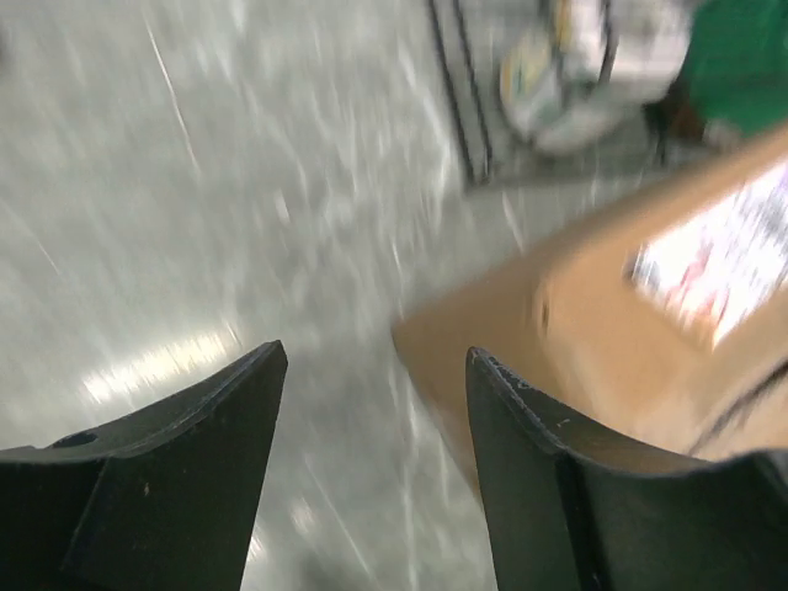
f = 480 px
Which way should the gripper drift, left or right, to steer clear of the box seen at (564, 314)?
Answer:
left
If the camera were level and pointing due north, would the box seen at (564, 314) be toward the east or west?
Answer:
east
